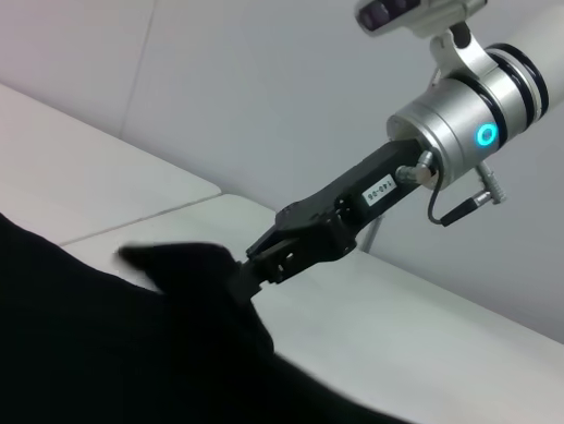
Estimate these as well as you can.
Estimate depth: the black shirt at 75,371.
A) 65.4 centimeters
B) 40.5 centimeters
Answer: B)
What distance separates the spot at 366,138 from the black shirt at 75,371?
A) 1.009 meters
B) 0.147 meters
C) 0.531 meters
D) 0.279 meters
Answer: C)
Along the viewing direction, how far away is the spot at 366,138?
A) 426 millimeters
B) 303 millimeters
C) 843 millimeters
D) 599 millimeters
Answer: C)
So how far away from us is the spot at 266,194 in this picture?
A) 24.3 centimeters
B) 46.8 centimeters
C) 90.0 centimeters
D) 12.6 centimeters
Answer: C)
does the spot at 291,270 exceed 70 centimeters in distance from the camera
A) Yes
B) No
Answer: B)
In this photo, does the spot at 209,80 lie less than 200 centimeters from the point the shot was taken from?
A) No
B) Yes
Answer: B)
